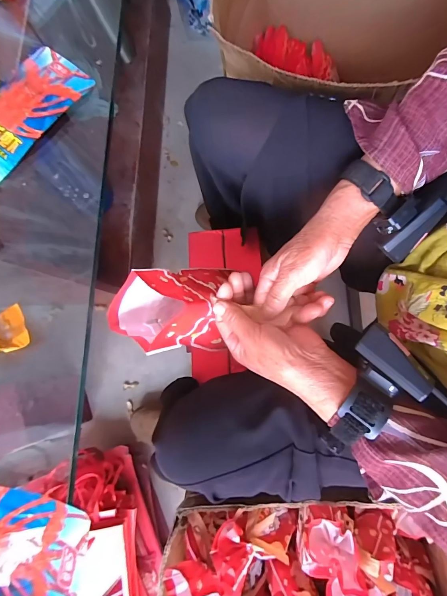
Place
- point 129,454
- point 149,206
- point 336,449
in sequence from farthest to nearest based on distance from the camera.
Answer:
point 149,206
point 129,454
point 336,449

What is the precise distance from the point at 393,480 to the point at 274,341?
0.483ft

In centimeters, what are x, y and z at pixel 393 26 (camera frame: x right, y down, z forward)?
(36.3, -57.3, 58.6)

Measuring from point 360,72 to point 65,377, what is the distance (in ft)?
3.306

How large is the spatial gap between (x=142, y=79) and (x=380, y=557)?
107.5 cm

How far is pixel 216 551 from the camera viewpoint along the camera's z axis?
1.361ft

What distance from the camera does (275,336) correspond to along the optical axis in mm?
294

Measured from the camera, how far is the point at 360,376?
0.269m

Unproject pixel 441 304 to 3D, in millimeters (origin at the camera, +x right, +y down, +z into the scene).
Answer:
(216, 7, 280)

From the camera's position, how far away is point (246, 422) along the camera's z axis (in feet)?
0.954

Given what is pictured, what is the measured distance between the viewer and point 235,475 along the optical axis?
0.282 metres

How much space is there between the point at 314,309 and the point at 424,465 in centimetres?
15.6

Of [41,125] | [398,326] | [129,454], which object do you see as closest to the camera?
[398,326]

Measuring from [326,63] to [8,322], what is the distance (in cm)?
79.1

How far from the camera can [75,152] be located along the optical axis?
2.334 ft

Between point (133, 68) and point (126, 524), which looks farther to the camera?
point (133, 68)

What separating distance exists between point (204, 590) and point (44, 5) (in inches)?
31.22

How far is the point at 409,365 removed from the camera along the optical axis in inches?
10.06

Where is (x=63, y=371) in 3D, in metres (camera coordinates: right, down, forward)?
(-0.359, 0.167, 0.802)

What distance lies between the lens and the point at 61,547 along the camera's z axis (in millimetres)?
301

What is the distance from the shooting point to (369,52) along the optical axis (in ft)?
2.117

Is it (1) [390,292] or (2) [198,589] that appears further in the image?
(2) [198,589]

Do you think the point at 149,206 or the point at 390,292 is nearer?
the point at 390,292
